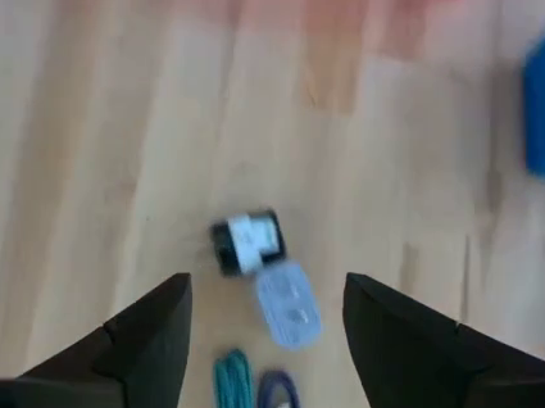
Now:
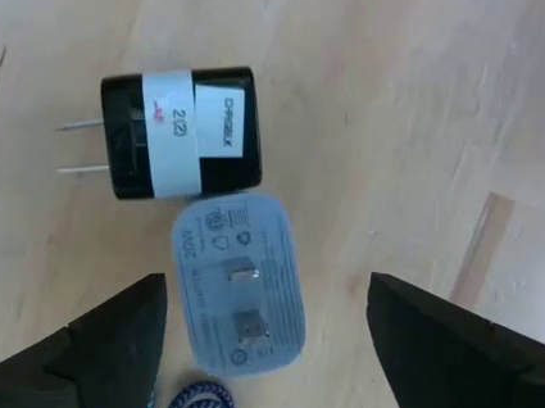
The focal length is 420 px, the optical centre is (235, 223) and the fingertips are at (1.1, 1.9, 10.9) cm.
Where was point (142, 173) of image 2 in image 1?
[235, 263]
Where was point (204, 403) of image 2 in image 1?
[277, 381]
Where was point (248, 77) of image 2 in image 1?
[272, 212]
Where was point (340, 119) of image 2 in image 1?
[318, 219]
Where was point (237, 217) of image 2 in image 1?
[282, 275]
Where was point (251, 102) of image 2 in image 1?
[276, 223]
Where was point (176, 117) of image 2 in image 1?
[246, 236]
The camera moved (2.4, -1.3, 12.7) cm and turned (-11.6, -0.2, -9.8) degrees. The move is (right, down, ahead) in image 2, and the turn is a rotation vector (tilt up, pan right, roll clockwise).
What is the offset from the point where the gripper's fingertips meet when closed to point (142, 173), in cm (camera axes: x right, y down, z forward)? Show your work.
Match in image 1: (235, 263)
Lens distortion: small
Corrected for the turn = (235, 263) rotated by (11.6, 0.2, 9.8) degrees = (237, 178)
Parallax in x = 237 - 142 = 95 px
Pixels from centre = 237 - 235 = 2 px
Depth = (focal length * move right - pixels from centre * move ahead) / parallax = (420 * 2.4 - 2 * 12.7) / 95 = (1008 - 25.4) / 95 = 982.6 / 95 = 10.3 cm
Right of the camera = (x - centre x) * depth / focal length = (142 - 235) * 10.3 / 420 = -2.3 cm
Down from the camera = (y - centre y) * depth / focal length = (173 - 223) * 10.3 / 420 = -1.2 cm
Offset = (right, down, depth) - fingertips = (-2.3, -1.2, 10.3) - (1.1, 1.9, 10.9) = (-3.4, -3.1, -0.6) cm
Is that point where the fingertips would close? no
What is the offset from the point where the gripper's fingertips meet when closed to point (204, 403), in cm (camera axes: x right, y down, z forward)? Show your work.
Match in image 1: (277, 381)
Lens distortion: small
Corrected for the turn = (277, 381) rotated by (11.6, 0.2, 9.8) degrees = (257, 295)
Parallax in y = 295 - 403 = -108 px
Pixels from centre = 295 - 223 = 72 px
Depth = (focal length * move down - pixels from centre * move ahead) / parallax = (420 * (-1.3) - 72 * 12.7) / (-108) = (-546 - 914.4) / (-108) = -1460.4 / (-108) = 13.5 cm
Right of the camera = (x - centre x) * depth / focal length = (204 - 235) * 13.5 / 420 = -1.0 cm
Down from the camera = (y - centre y) * depth / focal length = (403 - 223) * 13.5 / 420 = 5.8 cm
Offset = (right, down, depth) - fingertips = (-1.0, 5.8, 13.5) - (1.1, 1.9, 10.9) = (-2.1, 3.9, 2.6) cm
Is that point where the fingertips would close? no
